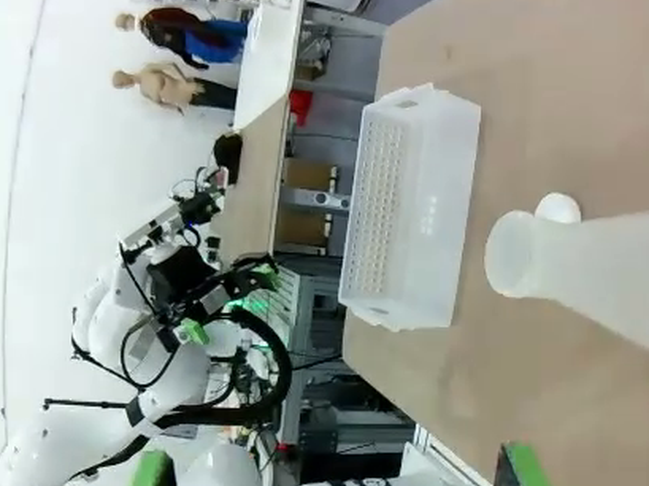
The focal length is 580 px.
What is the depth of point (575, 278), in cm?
29.5
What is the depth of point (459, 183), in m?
0.637
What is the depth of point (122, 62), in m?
3.839
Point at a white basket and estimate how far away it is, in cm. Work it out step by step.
Position in the image: (416, 281)
Edge pixels: (392, 329), (426, 85)
Span in the image = sqrt((426 - 392)**2 + (329 - 85)**2) = 246 px
Physical span ~ 28.6 cm
Depth = focal length * physical span / span in the image = 580 * 28.6 / 246 = 67.4 cm
